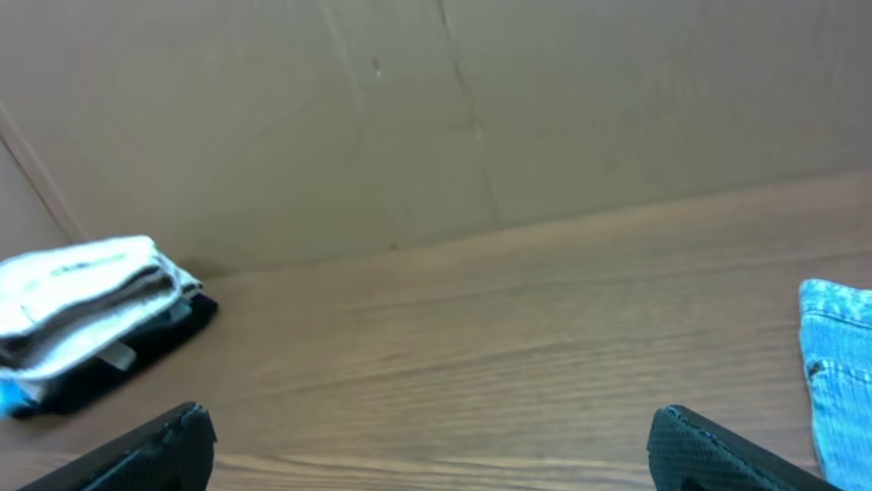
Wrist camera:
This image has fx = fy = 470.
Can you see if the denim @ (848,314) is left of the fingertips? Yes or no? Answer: no
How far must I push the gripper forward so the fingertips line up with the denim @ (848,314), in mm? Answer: 202 millimeters
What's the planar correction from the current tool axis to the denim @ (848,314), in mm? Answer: 285 millimeters to the right; 96 millimeters down
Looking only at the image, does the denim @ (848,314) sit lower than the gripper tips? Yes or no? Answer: no
